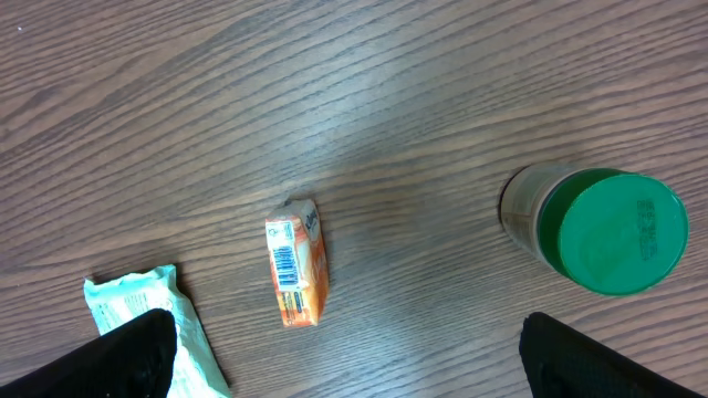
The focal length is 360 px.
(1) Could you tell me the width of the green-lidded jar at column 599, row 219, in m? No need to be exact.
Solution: 0.06 metres
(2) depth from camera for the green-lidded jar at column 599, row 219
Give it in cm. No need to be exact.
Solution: 18 centimetres
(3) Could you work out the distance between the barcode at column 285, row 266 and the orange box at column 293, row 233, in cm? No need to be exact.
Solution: 2 centimetres
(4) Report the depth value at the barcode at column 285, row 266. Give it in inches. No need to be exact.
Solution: 9 inches
